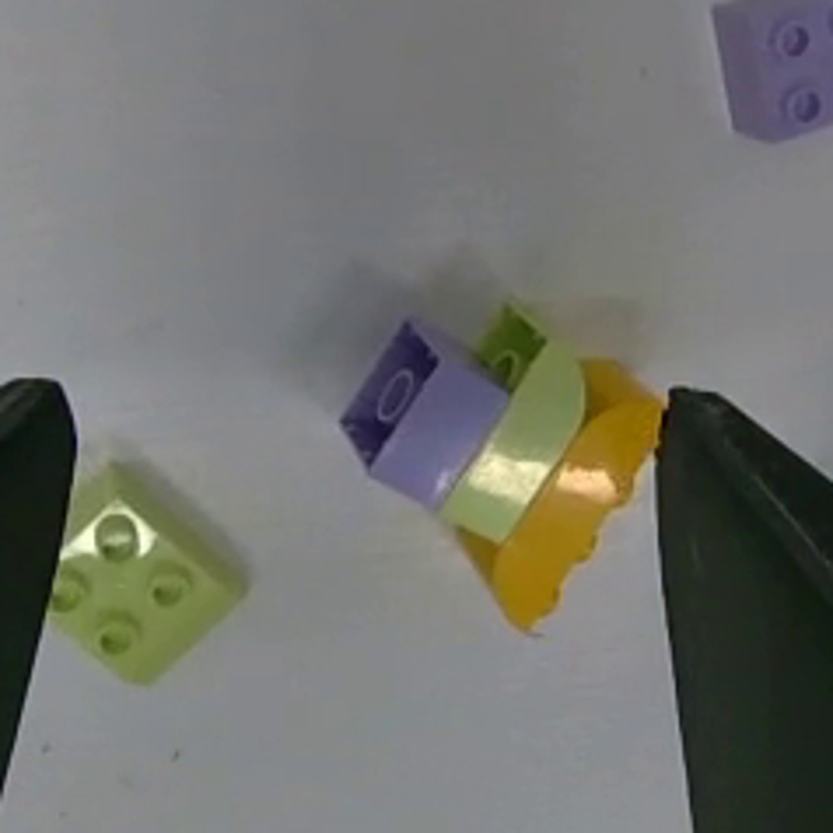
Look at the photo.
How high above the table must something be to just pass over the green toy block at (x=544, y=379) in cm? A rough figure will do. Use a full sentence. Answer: Measured up from the table, the highest point of the green toy block at (x=544, y=379) is at 3cm.
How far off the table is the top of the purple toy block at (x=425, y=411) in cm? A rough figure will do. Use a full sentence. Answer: The top of the purple toy block at (x=425, y=411) is 3cm above the table.
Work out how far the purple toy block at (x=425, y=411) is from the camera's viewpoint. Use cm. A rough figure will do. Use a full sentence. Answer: The distance from the camera to the purple toy block at (x=425, y=411) is 30cm.
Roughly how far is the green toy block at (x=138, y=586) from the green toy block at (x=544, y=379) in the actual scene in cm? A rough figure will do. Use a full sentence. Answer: The green toy block at (x=138, y=586) and the green toy block at (x=544, y=379) sit about 10cm from each other.
